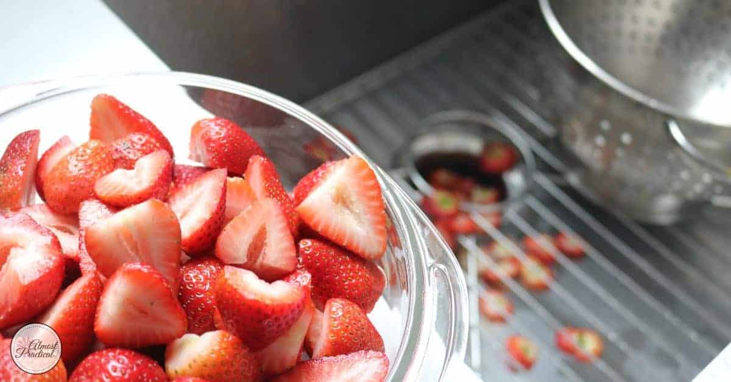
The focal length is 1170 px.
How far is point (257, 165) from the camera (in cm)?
38.1
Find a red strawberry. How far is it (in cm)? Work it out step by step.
Position in the image: (348, 208)
Opposite edges: (332, 168), (371, 259)
Span in pixels = √((371 - 332)² + (259 - 168)²) = 99 px
True span ≈ 3.2 cm
Depth = focal length × true span / span in pixels = 1170 × 3.2 / 99 = 37.8 cm
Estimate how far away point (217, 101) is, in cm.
40.3
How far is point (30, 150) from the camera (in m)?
0.379
